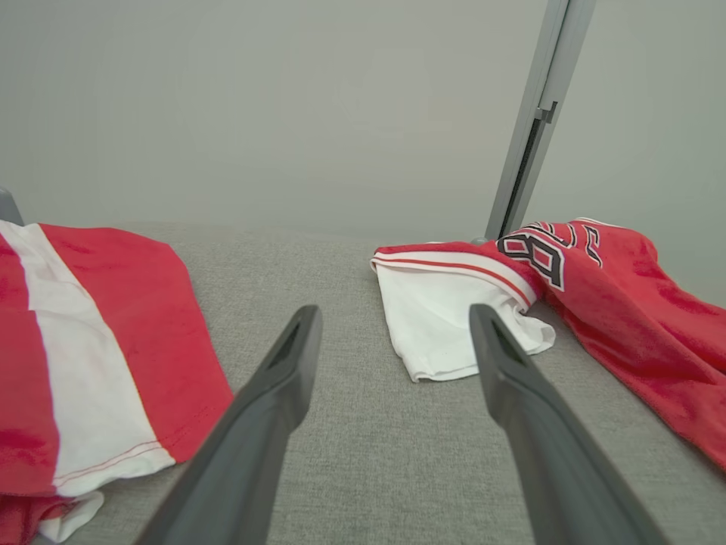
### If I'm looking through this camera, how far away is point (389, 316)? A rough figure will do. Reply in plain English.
Maybe 27 centimetres.

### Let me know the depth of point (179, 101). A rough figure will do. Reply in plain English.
66 centimetres, roughly.

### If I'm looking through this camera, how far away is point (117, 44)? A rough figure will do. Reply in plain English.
About 62 centimetres.

